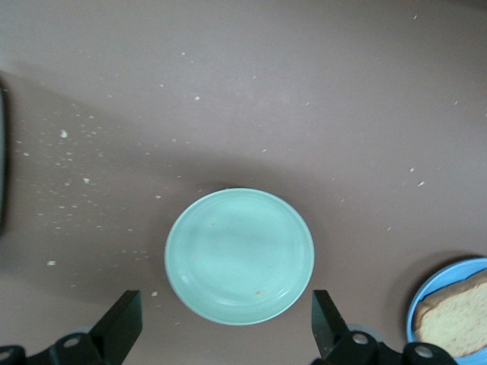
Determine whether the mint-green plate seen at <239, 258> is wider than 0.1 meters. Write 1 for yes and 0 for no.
1

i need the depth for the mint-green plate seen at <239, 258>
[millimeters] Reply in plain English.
Measured from the camera, the mint-green plate seen at <239, 258> is 420 millimeters away.

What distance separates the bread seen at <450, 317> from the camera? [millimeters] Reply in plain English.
The estimated depth of the bread seen at <450, 317> from the camera is 431 millimeters.

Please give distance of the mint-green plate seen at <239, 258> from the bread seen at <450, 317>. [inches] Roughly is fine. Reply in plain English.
The distance separating the mint-green plate seen at <239, 258> and the bread seen at <450, 317> is roughly 13 inches.

